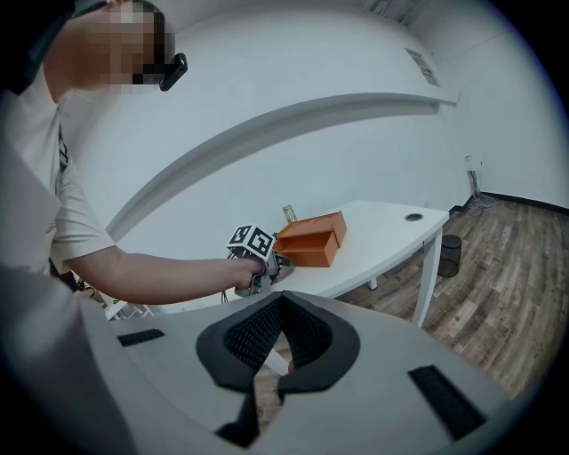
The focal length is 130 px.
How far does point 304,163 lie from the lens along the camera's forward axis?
892 millimetres

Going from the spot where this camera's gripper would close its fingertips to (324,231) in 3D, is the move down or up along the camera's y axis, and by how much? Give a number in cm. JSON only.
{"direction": "up", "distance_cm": 3.1}

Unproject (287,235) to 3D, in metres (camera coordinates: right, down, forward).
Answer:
(0.017, 0.041, 0.531)

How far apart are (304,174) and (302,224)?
48.2cm

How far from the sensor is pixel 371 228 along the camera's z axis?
43.4 cm

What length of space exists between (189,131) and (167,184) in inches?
18.57

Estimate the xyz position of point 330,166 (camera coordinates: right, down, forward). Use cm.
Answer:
(34.3, -42.4, 90.4)

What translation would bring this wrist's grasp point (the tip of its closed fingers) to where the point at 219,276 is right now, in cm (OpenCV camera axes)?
(-11.8, 4.9, 13.2)

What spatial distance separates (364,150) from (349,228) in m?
0.801

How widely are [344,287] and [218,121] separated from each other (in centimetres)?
102.6

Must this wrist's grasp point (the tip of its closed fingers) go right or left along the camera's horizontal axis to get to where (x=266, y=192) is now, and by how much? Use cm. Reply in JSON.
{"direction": "left", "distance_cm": 11.2}

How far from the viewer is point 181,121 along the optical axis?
636mm

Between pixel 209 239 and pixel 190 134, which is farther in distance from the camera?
pixel 209 239

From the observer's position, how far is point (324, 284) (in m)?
0.298

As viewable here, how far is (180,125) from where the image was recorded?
642 mm

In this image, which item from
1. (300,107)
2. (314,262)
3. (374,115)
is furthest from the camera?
(374,115)

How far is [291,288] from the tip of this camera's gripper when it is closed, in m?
0.258

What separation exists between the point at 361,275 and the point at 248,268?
258mm

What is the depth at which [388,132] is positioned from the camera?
2.805 ft

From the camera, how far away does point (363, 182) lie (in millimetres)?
939

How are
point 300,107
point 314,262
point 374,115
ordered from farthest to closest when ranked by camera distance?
1. point 374,115
2. point 300,107
3. point 314,262

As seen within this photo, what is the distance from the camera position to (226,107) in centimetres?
64.2

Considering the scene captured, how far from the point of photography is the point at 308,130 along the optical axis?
84.2 cm

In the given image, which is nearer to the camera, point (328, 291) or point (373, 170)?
point (328, 291)

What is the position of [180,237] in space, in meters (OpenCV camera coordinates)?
(-0.859, 0.108, 0.958)

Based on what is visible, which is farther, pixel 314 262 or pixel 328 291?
pixel 314 262

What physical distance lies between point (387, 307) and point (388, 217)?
0.793 m
